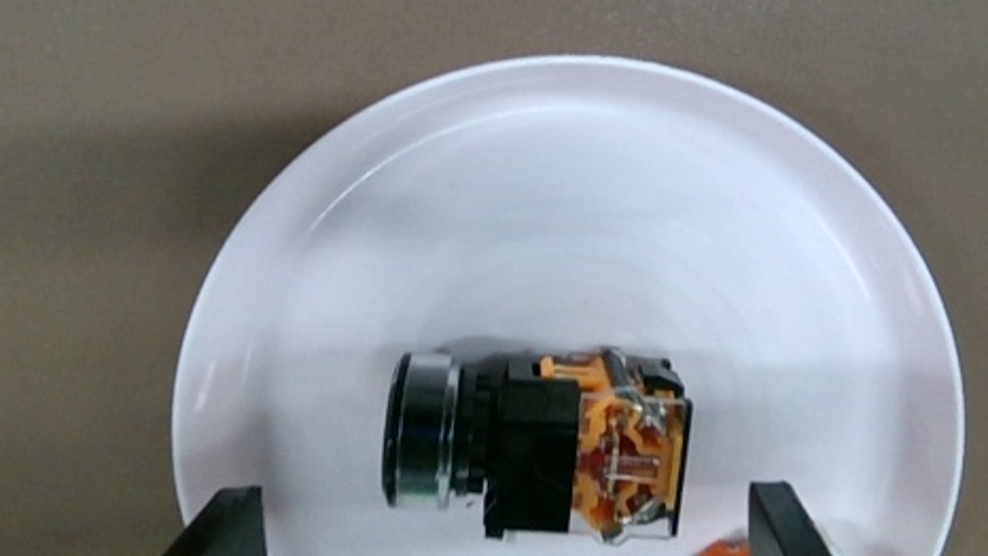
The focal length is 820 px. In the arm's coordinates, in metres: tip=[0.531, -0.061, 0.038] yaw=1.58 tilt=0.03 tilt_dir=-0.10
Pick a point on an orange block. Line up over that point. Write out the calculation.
Orange block: pixel (539, 444)
Going straight down, the gripper lands at: (509, 467)
Error right in the picture ≈ 0.007 m
Error up in the picture ≈ 0.005 m
Picture right, in the arm's axes = (cos(yaw), sin(yaw)) = (cos(1.58), sin(1.58)) = (-0.009, 1.000)
Picture up, in the arm's axes = (-sin(yaw), cos(yaw)) = (-1.000, -0.009)
Move = error right * picture right + error up * picture up = 0.007 * (-0.009, 1.000) + 0.005 * (-1.000, -0.009) = (-0.005, 0.007) m
New position = tip + move = (0.531, -0.061) + (-0.005, 0.007) = (0.526, -0.054) m
Length of the move = sqrt((-0.005)^2 + 0.007^2) = 0.009 m
Already lined up (within 0.02 m)? 0.009 < 0.02, so yes
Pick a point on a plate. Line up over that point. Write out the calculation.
Plate: pixel (577, 177)
Going straight down, the gripper lands at: (509, 467)
Error right in the picture ≈ 0.016 m
Error up in the picture ≈ 0.060 m
Picture right, in the arm's axes = (cos(yaw), sin(yaw)) = (cos(1.58), sin(1.58)) = (-0.009, 1.000)
Picture up, in the arm's axes = (-sin(yaw), cos(yaw)) = (-1.000, -0.009)
Move = error right * picture right + error up * picture up = 0.016 * (-0.009, 1.000) + 0.060 * (-1.000, -0.009) = (-0.060, 0.015) m
New position = tip + move = (0.531, -0.061) + (-0.060, 0.015) = (0.471, -0.046) m
Length of the move = sqrt((-0.060)^2 + 0.015^2) = 0.062 m
Already lined up (within 0.02 m)? 0.062 >= 0.02, so no
